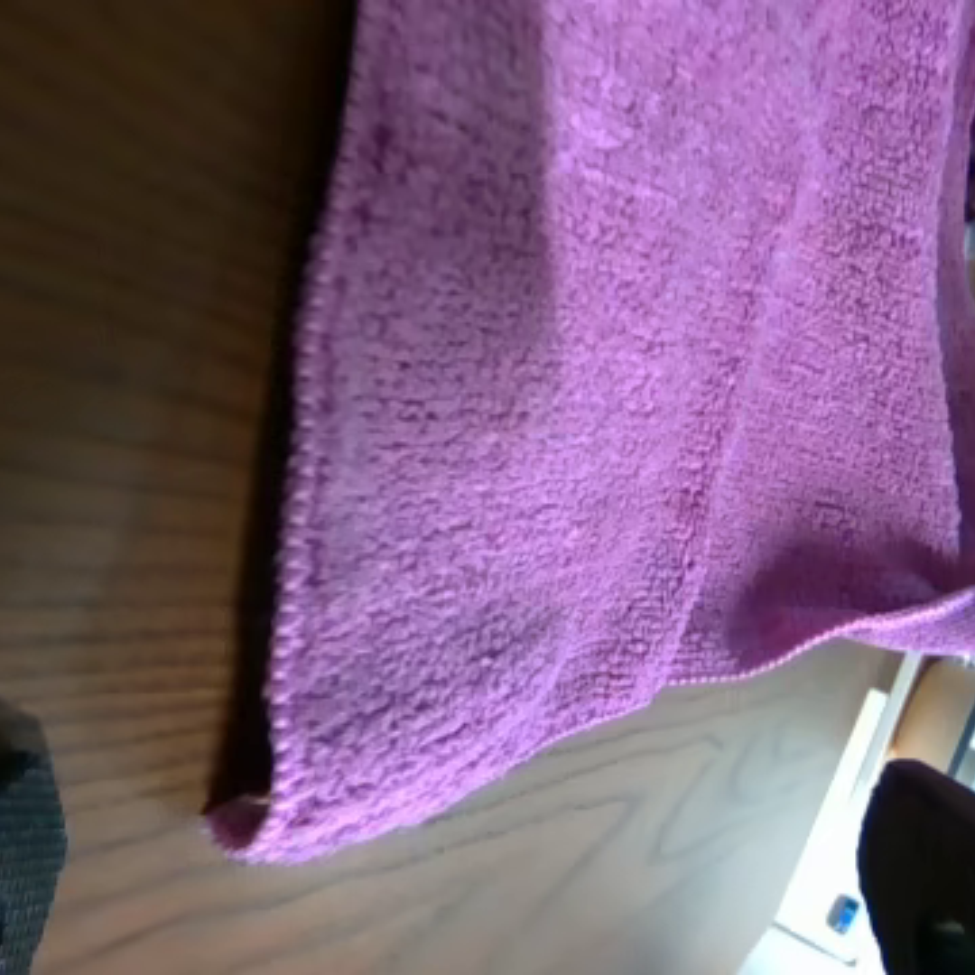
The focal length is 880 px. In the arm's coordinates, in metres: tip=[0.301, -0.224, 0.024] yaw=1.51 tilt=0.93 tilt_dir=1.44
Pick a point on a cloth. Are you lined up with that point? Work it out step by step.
Cloth: at (651, 469)
Spot straight below the gripper: (218, 662)
Offset right in the picture ~ 0.108 m
Offset up in the picture ~ -0.014 m (measured in the arm's xy plane; from this camera angle, the point appears above the landing spot)
Picture right, in the arm's axes = (cos(yaw), sin(yaw)) = (cos(1.51), sin(1.51)) = (0.061, 0.998)
Picture up, in the arm's axes = (-sin(yaw), cos(yaw)) = (-0.998, 0.061)
Move = offset right * picture right + offset up * picture up = 0.108 * (0.061, 0.998) + (-0.014) * (-0.998, 0.061) = (0.021, 0.107) m
Target = tip + move = (0.301, -0.224) + (0.021, 0.107) = (0.322, -0.117) m
Distance to move = sqrt(0.021**2 + 0.107**2) = 0.109 m
Lined up (within 0.02 m)? 0.109 >= 0.02, so no
